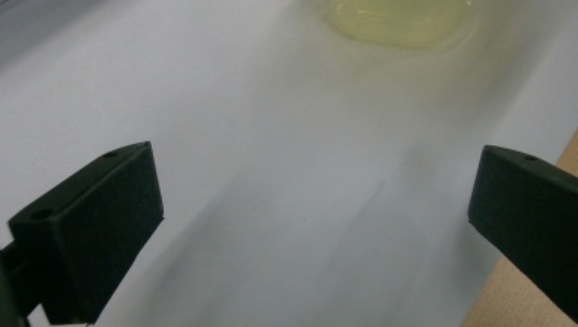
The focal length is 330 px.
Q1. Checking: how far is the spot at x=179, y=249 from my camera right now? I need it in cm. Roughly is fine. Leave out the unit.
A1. 11

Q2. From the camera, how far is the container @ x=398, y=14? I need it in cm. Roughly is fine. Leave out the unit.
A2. 16

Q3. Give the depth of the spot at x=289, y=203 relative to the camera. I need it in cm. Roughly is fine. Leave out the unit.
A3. 12

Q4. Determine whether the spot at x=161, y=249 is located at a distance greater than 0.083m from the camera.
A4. Yes.

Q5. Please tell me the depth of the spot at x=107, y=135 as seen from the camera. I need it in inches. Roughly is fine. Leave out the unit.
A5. 5

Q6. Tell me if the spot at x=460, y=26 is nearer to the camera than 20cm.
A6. Yes.

